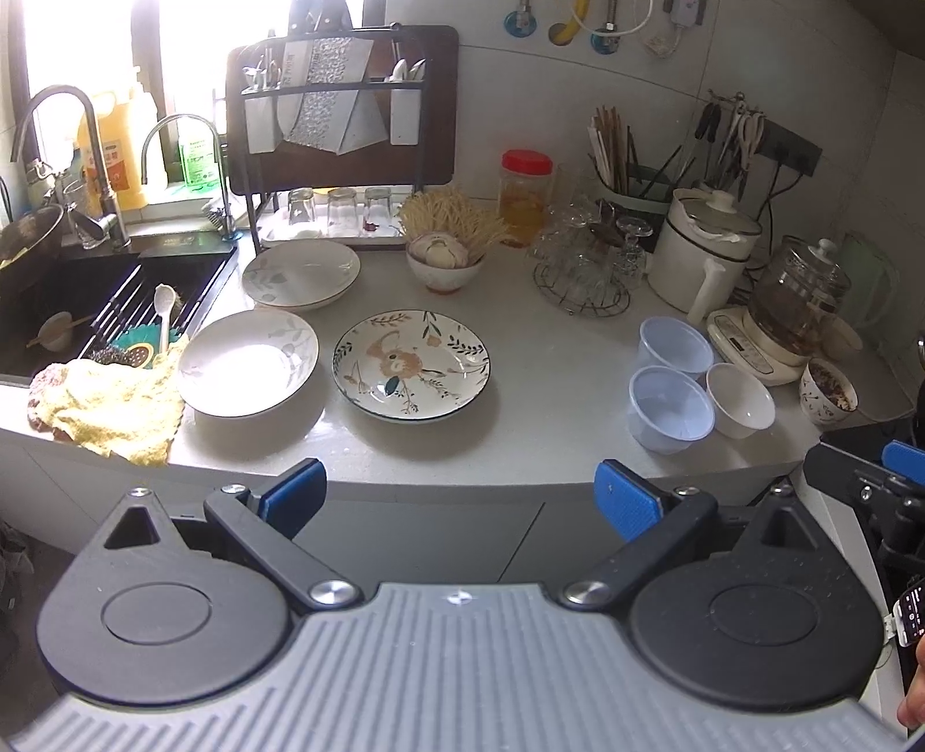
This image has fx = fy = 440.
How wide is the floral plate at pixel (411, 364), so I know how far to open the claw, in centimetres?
18.3

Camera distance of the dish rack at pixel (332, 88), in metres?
0.508

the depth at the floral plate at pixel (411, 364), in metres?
0.523

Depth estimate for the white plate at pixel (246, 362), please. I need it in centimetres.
50.3

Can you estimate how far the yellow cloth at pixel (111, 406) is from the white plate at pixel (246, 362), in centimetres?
19.9

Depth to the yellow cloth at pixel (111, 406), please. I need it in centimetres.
41.0

